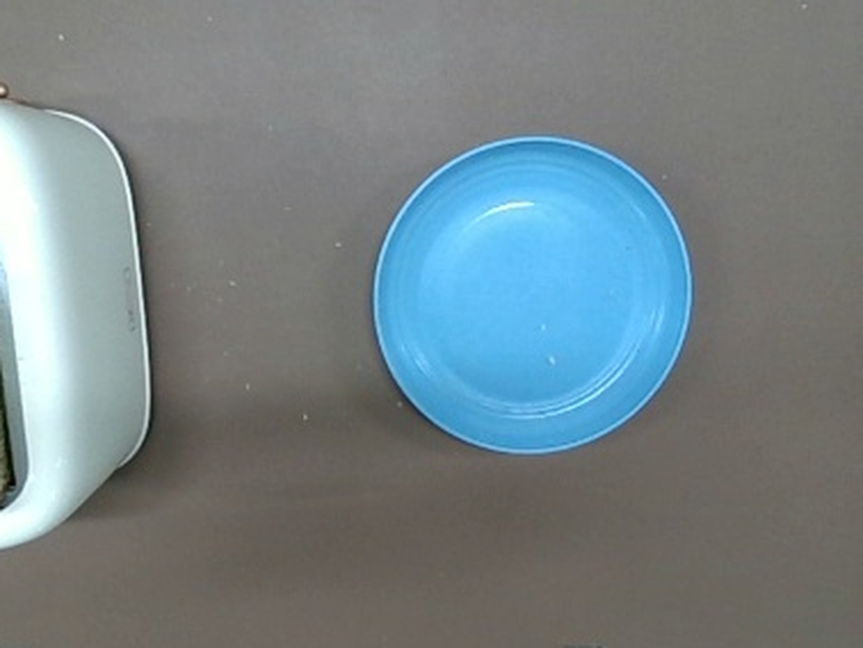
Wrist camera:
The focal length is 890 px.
1. To move the white toaster closer to the middle of the picture, which way would it have to go, left or right?
A. left B. right
B
2. Moving the white toaster which way, left or right, would make it more off-centre in the picture?
A. left B. right
A
